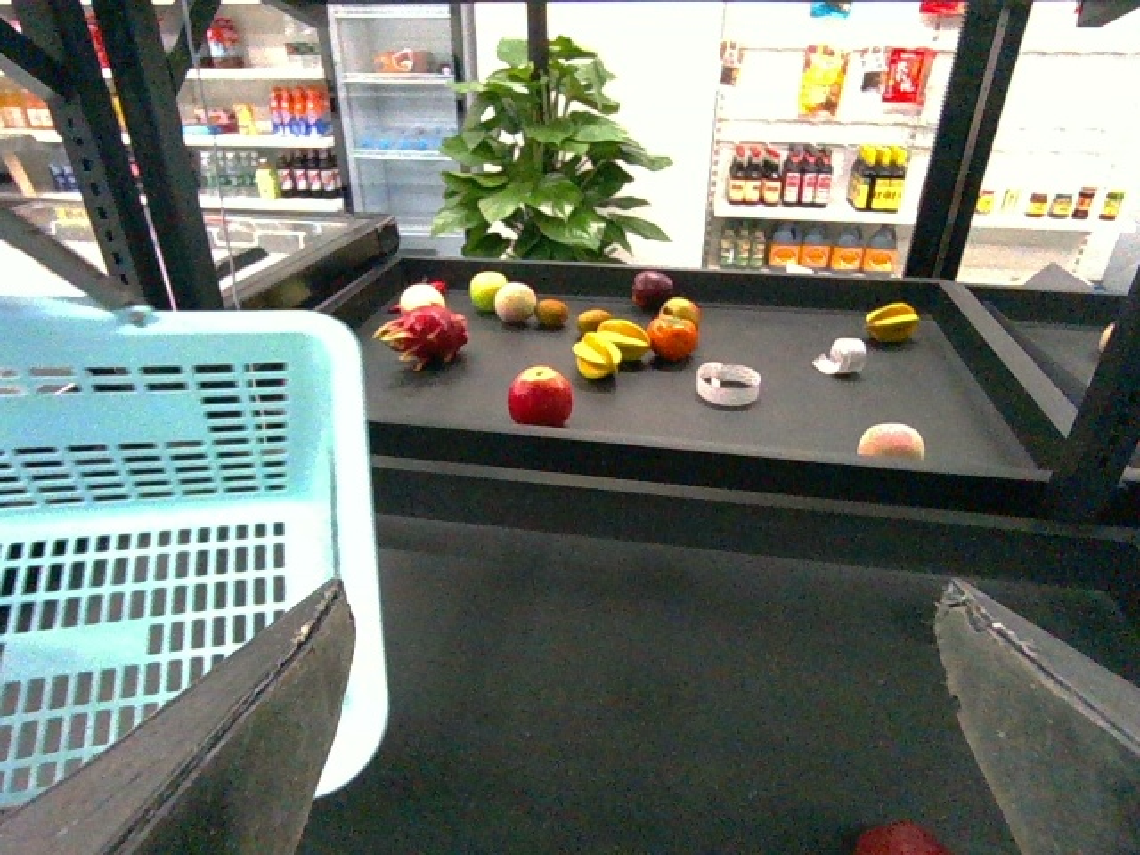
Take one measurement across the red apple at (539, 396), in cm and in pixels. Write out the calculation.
Physical span ≈ 9.1 cm
Endpoints: (508, 396), (572, 396)
Span in the image = 572 - 508 = 64 px
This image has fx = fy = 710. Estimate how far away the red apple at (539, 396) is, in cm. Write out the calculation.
Distance from the camera = focal length × physical span / span in the image = 710 × 9.1 / 64 = 101.0 cm
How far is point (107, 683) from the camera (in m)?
0.477
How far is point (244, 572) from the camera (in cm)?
53.5
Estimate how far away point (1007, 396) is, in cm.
100.6
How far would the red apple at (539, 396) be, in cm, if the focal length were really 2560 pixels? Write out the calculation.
Distance from the camera = focal length × physical span / span in the image = 2560 × 9.1 / 64 = 364.0 cm
